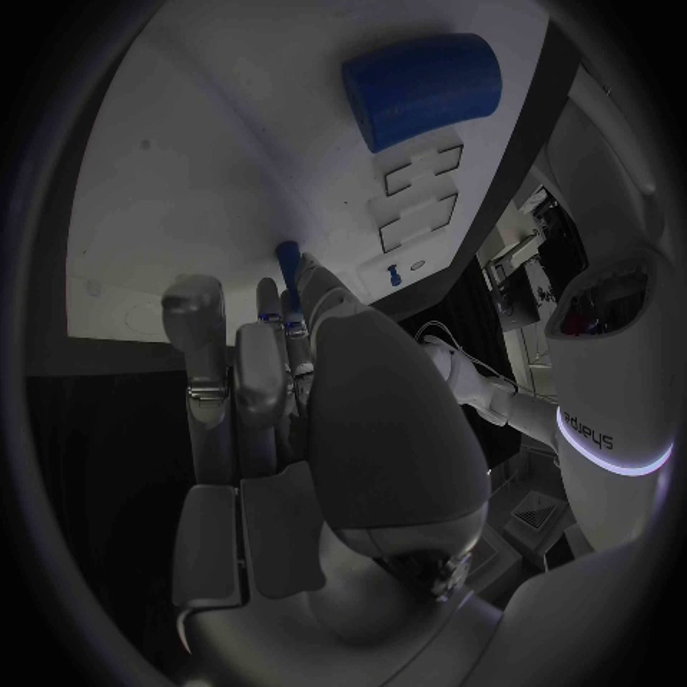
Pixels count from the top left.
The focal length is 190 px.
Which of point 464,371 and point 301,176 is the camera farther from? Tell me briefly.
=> Of point 464,371 and point 301,176, the more remote from the camera is point 464,371.
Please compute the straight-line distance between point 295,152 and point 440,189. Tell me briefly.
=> The distance from point 295,152 to point 440,189 is 10.1 centimeters.
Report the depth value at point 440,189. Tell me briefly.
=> The z-distance from the camera to point 440,189 is 11.1 centimeters.
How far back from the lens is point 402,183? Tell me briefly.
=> In this image, the depth of point 402,183 is roughly 10.4 centimeters.
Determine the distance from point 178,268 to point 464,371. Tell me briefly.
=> The distance from point 178,268 to point 464,371 is 59.0 centimeters.
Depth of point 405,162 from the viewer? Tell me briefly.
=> The camera is separated from point 405,162 by 9.0 centimeters.
